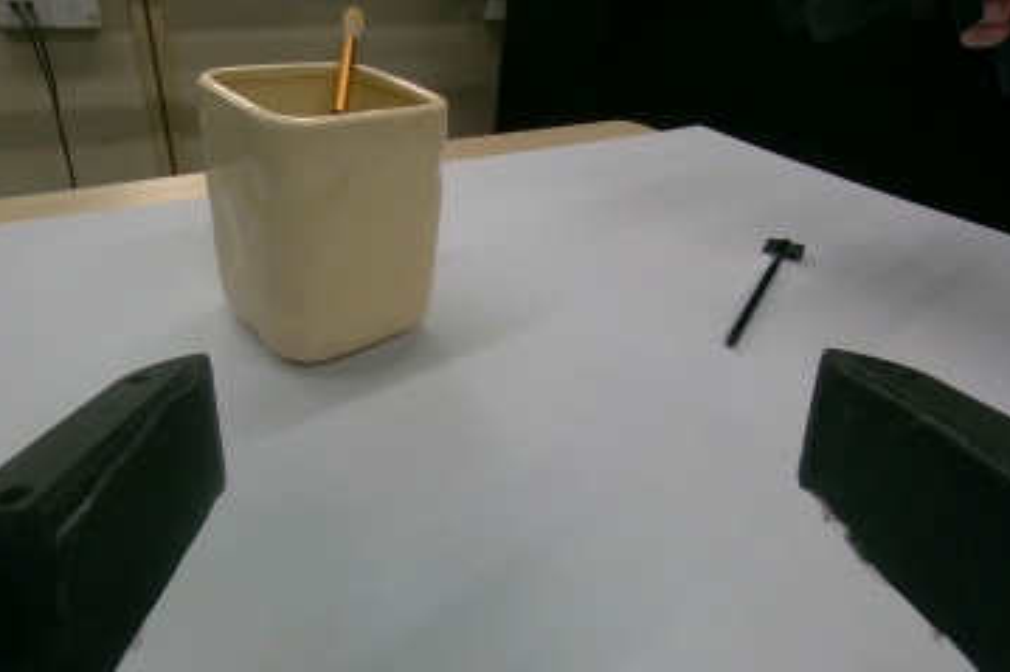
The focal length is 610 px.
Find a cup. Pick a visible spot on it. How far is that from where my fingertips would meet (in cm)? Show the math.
Where the fingertips would meet: at (503, 374), depth ≈ 11.4 cm
Cup: at (324, 209), depth ≈ 22.8 cm
Forward = object depth − fingertip depth = 22.8 − 11.4 = 11.4 cm
Right of the fingertips ≈ -5.7 cm
Down from the fingertips ≈ -5.4 cm
Distance = √(forward² + right² + down²) = √(11.4² + (-5.7)² + (-5.4)²) = 13.8 cm
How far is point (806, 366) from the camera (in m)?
0.31
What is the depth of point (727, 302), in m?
0.36
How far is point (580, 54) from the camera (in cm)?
145.1
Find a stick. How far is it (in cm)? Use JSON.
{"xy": [347, 63], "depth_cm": 27.8}
